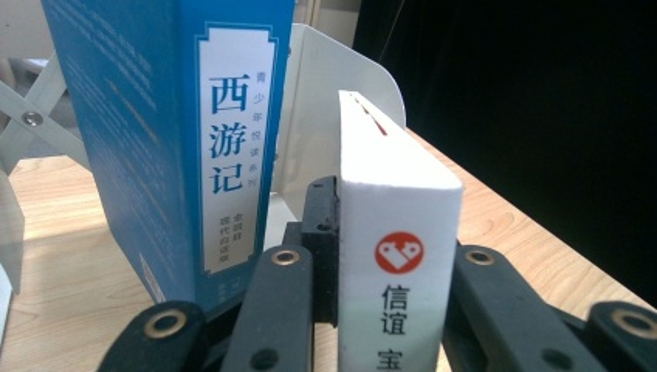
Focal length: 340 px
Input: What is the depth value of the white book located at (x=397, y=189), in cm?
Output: 5.5
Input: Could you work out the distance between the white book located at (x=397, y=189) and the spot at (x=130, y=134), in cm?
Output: 11.5
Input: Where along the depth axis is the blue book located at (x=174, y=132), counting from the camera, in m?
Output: 0.092
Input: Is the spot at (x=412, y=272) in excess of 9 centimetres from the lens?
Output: no
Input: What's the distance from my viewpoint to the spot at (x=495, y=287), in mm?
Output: 63
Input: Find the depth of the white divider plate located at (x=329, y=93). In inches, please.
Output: 10.0
